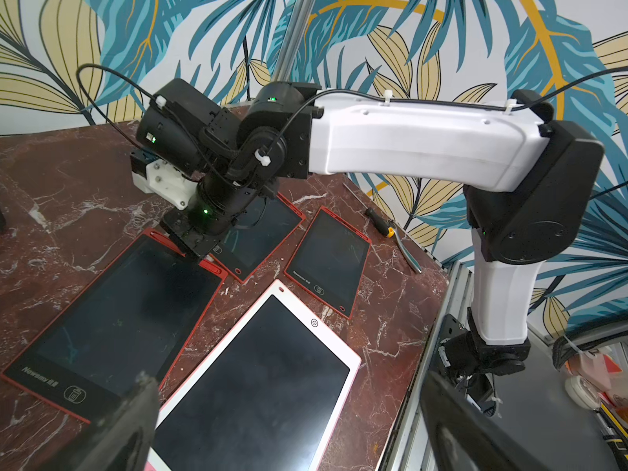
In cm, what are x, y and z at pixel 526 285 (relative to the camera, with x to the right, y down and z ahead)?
(24.9, 5.6, 33.9)

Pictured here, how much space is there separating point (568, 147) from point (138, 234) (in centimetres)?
49.2

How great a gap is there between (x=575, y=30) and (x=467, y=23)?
0.562 ft

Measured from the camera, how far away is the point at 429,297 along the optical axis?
24.82 inches

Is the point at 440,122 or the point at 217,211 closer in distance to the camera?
the point at 440,122

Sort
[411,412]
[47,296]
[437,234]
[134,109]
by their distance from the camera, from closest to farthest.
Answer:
[47,296]
[411,412]
[134,109]
[437,234]

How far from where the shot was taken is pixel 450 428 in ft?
0.271

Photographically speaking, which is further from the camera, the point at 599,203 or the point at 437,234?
the point at 437,234

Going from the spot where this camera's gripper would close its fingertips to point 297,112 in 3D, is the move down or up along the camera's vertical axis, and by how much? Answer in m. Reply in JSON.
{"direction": "up", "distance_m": 0.141}

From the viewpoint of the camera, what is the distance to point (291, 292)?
1.489 ft

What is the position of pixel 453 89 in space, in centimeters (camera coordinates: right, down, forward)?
(30.9, -30.6, 62.4)

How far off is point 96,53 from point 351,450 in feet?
2.308

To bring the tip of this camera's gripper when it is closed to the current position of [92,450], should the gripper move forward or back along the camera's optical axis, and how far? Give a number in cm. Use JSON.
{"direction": "back", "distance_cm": 3.6}

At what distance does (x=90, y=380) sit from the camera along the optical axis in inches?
10.38

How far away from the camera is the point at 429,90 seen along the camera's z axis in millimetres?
648

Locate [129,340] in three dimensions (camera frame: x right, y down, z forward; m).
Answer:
(-0.227, 0.120, 0.302)

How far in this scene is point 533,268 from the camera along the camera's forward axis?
1.044ft

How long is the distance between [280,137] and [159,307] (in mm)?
277

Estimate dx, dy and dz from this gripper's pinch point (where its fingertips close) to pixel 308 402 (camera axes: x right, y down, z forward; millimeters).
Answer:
(0, 165, 271)

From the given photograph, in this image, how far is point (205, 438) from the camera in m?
0.288

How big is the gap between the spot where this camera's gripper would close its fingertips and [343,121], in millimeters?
189

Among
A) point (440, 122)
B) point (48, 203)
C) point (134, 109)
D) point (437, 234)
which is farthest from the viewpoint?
point (437, 234)

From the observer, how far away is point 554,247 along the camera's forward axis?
0.892 feet

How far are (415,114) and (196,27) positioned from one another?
547 millimetres

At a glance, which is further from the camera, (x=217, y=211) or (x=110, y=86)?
(x=110, y=86)

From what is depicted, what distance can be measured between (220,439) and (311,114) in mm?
337

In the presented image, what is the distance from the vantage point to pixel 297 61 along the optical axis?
2.589 feet
